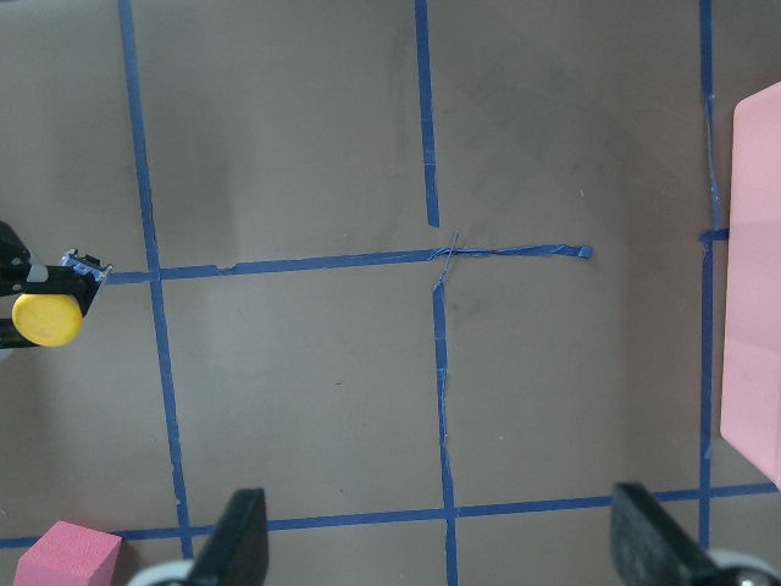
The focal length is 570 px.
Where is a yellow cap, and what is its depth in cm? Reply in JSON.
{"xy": [46, 320], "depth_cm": 34.7}
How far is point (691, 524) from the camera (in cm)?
51.9
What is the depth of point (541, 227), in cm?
48.2
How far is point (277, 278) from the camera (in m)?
0.485
